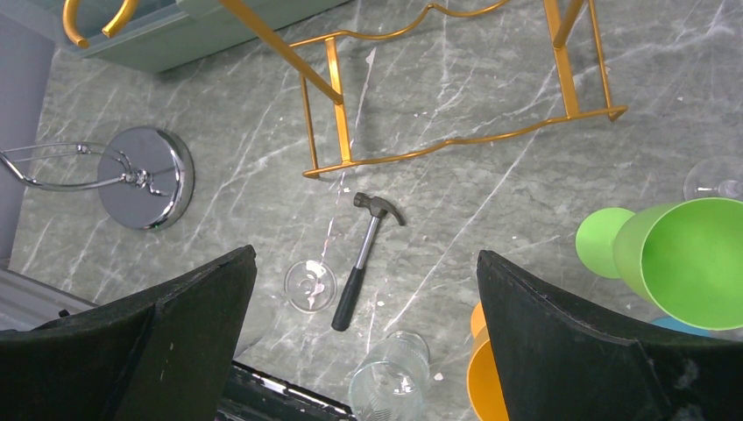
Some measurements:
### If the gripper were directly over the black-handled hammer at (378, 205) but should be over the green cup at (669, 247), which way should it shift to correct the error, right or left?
right

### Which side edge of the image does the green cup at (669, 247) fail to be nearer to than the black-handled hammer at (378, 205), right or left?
left

